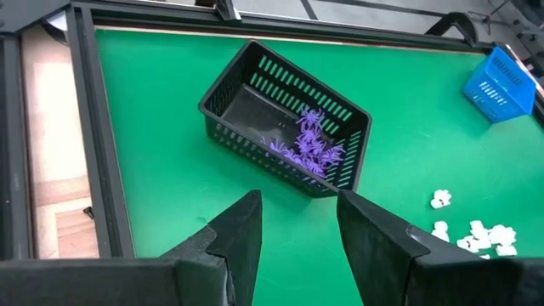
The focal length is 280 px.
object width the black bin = 107 mm.
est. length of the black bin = 153 mm.
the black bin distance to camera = 313 mm.
